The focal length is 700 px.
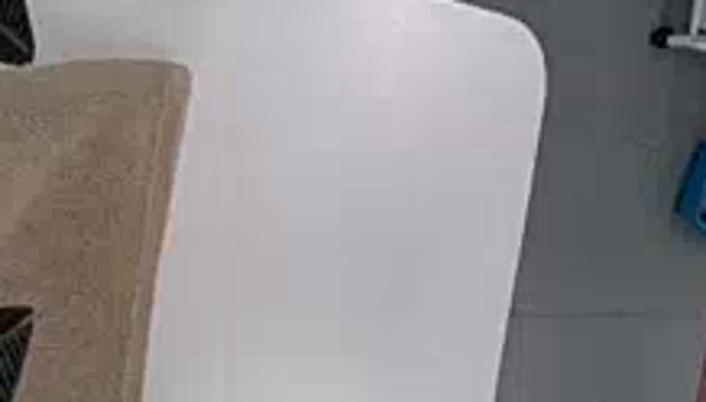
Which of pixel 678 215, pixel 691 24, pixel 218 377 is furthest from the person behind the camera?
pixel 678 215

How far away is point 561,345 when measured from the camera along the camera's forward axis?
1665 millimetres

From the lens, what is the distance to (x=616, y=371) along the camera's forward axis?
1780mm

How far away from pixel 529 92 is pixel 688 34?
1.469 metres

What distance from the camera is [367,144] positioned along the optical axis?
13.70 inches

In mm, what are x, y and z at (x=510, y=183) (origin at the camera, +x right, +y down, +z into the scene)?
(86, -10, 400)

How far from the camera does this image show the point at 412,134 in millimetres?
362

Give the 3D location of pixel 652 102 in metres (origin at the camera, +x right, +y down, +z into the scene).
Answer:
(0.699, -0.233, 1.711)

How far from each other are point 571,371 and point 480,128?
1449 millimetres

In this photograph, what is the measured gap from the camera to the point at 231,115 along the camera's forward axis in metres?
0.309

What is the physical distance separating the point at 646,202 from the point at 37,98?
5.593ft

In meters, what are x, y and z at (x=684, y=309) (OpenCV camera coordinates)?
(0.848, 0.279, 1.889)

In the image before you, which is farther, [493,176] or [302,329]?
[493,176]

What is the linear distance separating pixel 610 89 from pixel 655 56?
0.545 feet

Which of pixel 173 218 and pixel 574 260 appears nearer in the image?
pixel 173 218

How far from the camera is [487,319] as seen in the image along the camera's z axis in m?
0.405

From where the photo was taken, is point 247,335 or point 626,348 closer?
point 247,335

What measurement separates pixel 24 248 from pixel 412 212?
0.191m

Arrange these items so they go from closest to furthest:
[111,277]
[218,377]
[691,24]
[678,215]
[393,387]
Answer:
[111,277] → [218,377] → [393,387] → [691,24] → [678,215]

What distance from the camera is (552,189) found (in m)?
1.574

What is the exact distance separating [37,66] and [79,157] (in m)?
0.039

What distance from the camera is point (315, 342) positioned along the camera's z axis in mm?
350

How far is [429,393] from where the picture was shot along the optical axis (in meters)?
0.392
